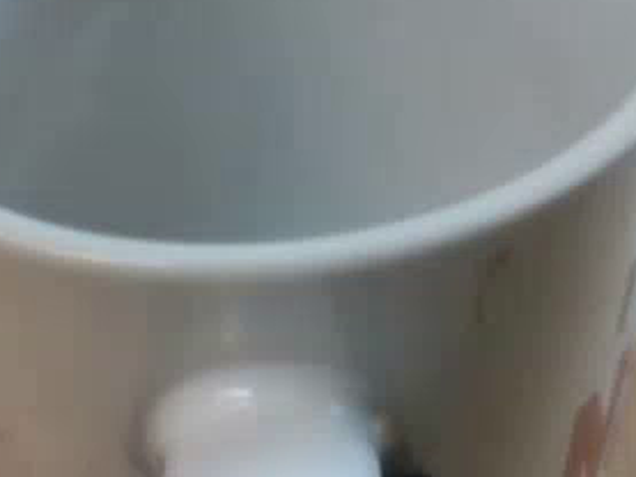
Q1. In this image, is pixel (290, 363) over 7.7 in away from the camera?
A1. nope

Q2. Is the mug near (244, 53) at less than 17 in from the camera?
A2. yep

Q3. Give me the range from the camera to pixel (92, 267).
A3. 4.2 in

